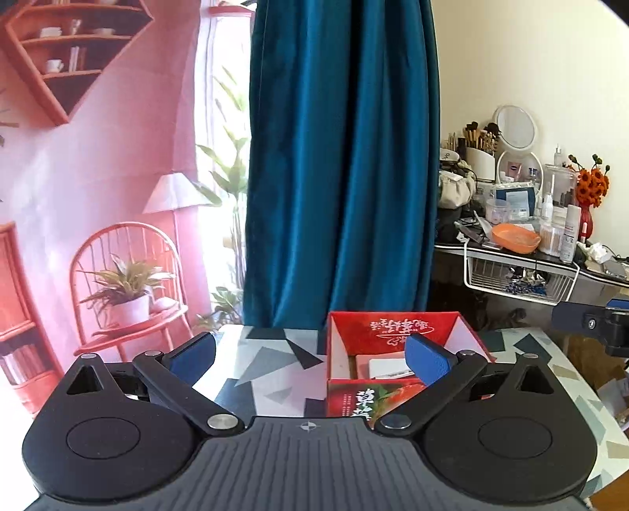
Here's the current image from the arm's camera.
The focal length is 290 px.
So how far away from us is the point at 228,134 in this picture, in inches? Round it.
around 40 inches
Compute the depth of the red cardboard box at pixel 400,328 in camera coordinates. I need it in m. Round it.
around 0.63 meters
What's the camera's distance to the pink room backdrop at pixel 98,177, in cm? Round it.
around 66 centimeters
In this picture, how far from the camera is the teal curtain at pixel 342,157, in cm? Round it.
around 59 centimeters
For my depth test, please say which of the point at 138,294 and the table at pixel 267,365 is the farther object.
the point at 138,294
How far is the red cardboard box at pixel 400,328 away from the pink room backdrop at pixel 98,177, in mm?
around 903 millimeters
